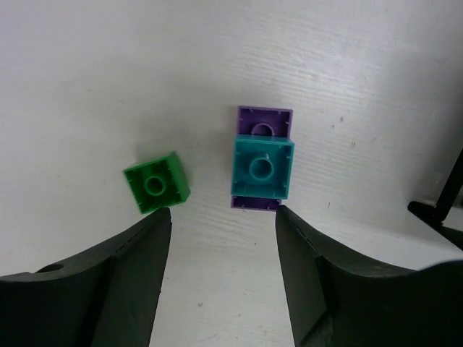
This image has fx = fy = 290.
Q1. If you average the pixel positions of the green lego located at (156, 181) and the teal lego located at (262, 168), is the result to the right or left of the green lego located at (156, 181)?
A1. Right.

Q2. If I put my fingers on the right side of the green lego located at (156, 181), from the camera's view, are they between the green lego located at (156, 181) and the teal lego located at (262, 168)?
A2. Yes.

